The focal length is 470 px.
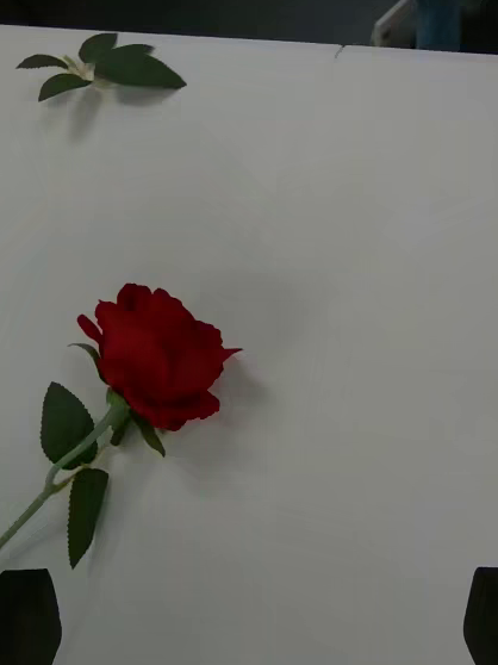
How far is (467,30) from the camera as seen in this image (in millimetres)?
1148

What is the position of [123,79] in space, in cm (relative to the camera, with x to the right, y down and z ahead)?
(-11.2, -22.5, 42.2)

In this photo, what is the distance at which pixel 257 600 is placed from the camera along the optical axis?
0.827 feet

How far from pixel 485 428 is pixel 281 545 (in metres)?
0.128

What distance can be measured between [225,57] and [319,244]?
0.664 feet

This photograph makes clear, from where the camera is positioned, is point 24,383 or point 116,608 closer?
point 116,608

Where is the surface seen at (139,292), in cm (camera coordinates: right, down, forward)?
(-5.9, -2.2, 25.7)

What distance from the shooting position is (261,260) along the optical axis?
0.323 m

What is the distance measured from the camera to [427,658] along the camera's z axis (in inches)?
8.67

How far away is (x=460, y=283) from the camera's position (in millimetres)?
276

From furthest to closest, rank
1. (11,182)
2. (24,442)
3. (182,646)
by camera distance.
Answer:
1. (11,182)
2. (24,442)
3. (182,646)

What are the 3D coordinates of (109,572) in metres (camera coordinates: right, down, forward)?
(-0.087, 0.149, 0.283)

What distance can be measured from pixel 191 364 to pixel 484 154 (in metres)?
0.227

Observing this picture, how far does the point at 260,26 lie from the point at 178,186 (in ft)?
4.366

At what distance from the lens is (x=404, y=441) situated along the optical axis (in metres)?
0.257

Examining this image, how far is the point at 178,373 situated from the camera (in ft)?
0.808

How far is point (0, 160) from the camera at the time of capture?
0.447 metres

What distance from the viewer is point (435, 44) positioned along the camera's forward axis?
37.66 inches

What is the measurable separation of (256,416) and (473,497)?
0.127 metres

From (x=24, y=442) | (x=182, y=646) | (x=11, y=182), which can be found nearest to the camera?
(x=182, y=646)

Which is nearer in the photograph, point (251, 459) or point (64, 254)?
point (251, 459)

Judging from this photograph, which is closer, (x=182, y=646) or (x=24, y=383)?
(x=182, y=646)

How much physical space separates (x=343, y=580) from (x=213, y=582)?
0.074m
